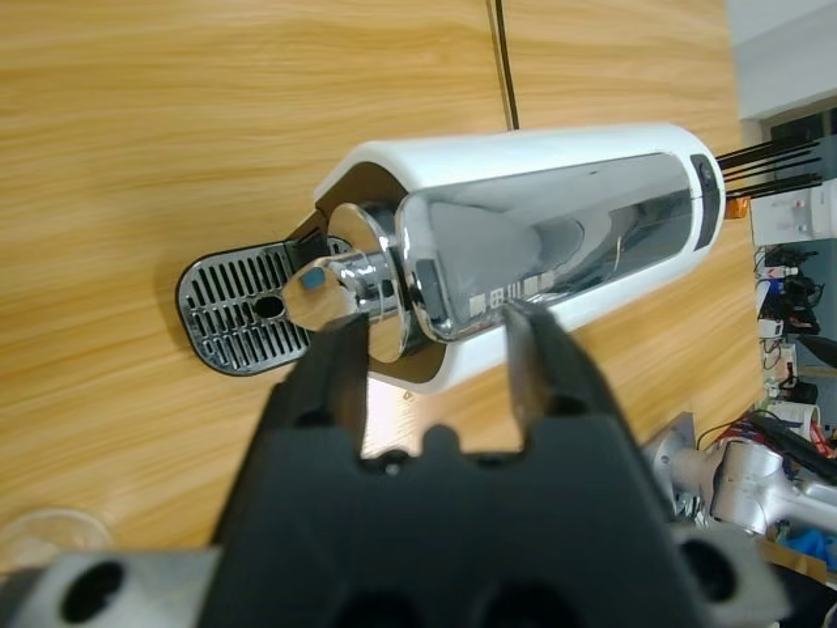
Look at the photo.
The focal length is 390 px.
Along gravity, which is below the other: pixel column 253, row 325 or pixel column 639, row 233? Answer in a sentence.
Pixel column 253, row 325 is lower.
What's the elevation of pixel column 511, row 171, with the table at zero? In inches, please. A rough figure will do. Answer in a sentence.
It's 8 in up.
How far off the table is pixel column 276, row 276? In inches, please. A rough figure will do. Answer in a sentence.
Its height is 1 in.
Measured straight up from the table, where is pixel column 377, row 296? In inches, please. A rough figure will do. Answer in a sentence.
It's 7 in up.
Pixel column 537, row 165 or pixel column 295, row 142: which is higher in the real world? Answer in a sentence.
It's pixel column 537, row 165.
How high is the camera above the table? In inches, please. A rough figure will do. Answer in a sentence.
The camera is at 12 in.
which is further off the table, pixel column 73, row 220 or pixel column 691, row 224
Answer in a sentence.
Pixel column 691, row 224 is higher.
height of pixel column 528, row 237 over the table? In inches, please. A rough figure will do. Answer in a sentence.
Its height is 8 in.
